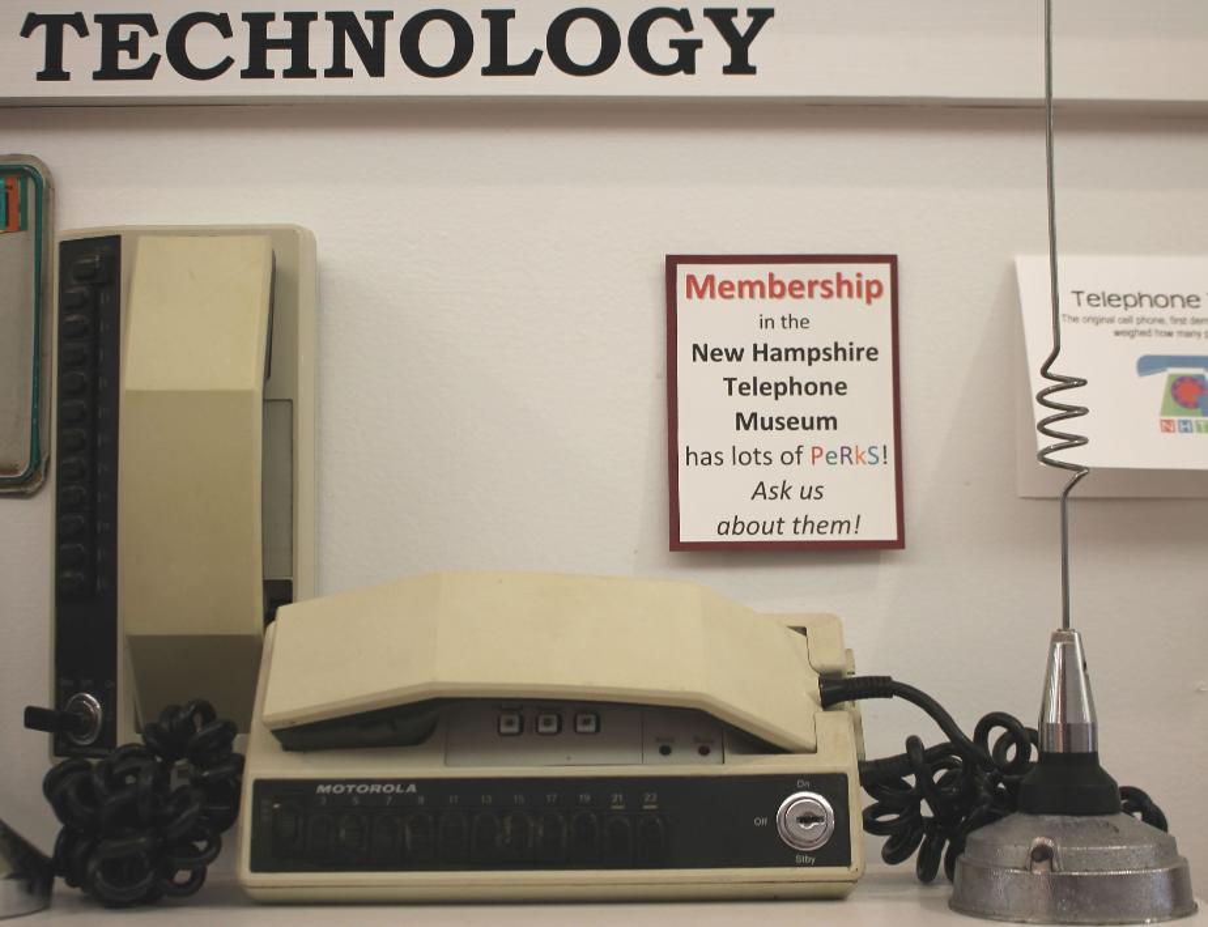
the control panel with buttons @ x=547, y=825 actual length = 8.3 in.
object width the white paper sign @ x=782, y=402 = 4.0 in.
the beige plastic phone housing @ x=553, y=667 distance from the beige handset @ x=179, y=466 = 7.4 in.
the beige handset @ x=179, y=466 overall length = 8.2 in.
